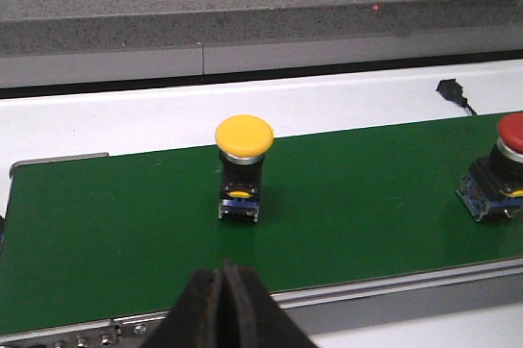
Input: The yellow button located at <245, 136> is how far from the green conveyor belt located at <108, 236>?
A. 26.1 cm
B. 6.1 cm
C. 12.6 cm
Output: C
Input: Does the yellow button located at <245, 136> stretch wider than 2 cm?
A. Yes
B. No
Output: A
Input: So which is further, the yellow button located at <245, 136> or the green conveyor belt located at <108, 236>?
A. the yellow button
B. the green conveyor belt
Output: B
